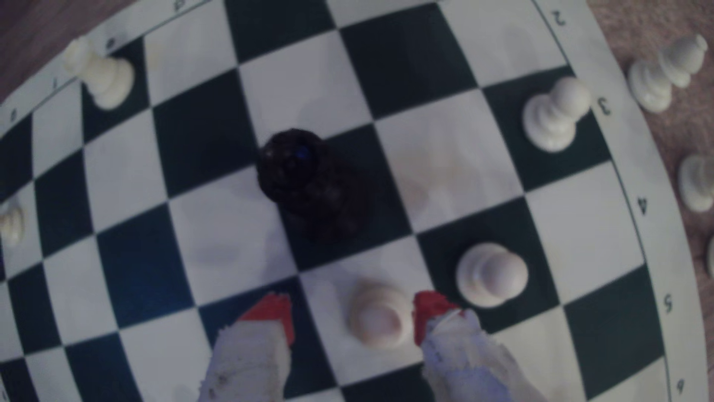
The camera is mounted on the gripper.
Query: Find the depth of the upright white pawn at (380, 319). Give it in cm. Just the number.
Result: 12.3
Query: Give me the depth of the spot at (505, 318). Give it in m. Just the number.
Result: 0.132
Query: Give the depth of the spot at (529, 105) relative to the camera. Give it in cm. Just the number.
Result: 13.7
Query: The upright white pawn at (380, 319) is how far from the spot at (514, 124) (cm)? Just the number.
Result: 7.4
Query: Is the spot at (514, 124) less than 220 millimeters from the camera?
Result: yes
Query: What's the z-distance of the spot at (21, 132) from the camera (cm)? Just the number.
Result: 15.2
